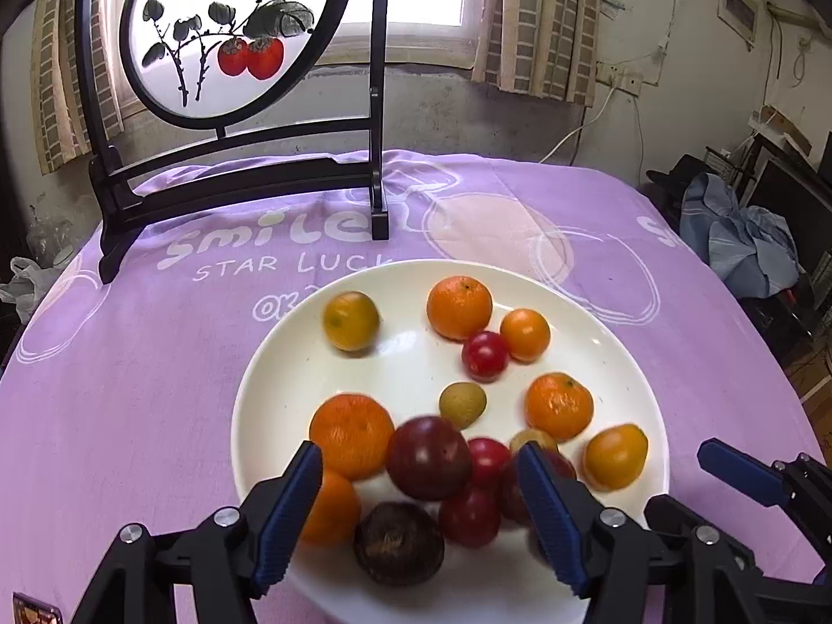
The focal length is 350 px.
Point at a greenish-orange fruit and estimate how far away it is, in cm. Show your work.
Pixel: (351, 320)
Endpoints: (351, 291), (351, 353)
Apparent size = 353 - 291 = 62 px
Physical size ≈ 3.8 cm
Distance = focal length · physical size / apparent size = 350 · 3.8 / 62 = 21.5 cm
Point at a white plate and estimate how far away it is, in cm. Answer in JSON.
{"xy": [407, 383], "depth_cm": 22.6}
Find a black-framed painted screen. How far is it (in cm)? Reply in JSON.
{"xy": [241, 97], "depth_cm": 24.3}
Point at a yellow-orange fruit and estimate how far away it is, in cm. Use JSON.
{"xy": [615, 455], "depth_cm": 16.7}
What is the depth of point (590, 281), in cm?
30.6
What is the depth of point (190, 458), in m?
0.18
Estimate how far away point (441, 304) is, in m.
0.23
